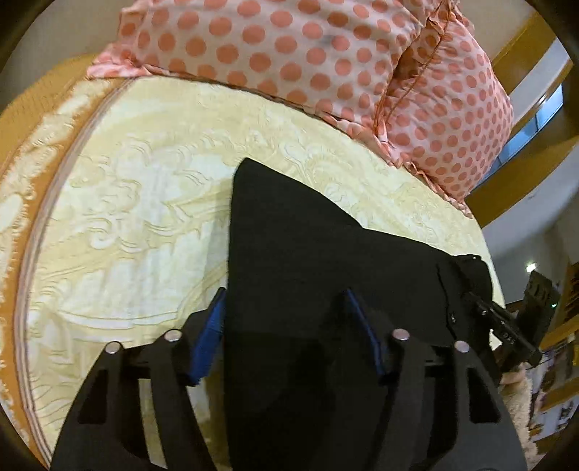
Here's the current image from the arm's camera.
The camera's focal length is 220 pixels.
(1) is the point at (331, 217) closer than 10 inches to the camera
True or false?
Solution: true
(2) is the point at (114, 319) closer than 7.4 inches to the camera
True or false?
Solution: true
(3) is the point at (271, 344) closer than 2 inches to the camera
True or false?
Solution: false
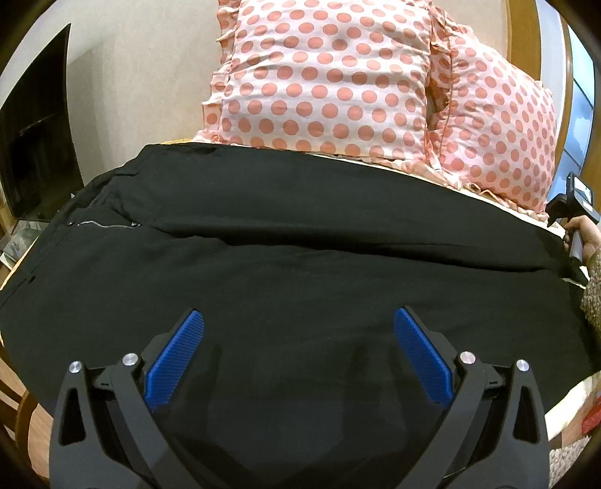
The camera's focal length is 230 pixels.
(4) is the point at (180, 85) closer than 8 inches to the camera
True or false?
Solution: false
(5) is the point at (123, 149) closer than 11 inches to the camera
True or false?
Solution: false
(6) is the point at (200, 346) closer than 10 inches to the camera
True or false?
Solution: true
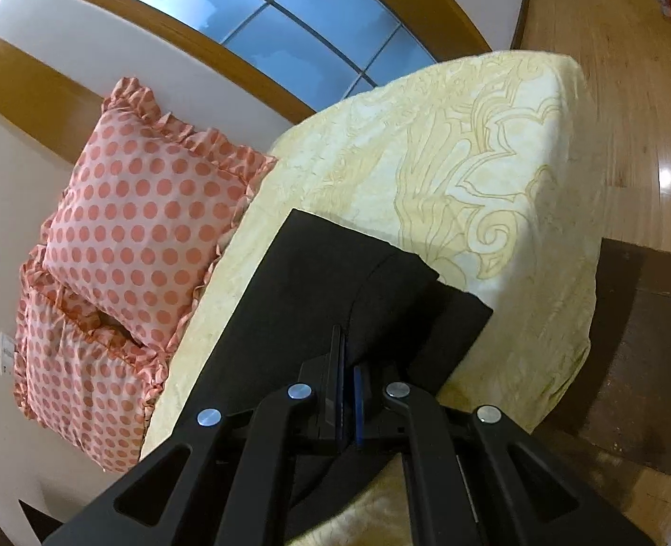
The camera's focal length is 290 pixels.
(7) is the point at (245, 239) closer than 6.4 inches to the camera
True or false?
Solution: false
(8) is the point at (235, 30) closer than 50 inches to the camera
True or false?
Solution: true
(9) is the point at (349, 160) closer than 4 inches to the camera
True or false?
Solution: false
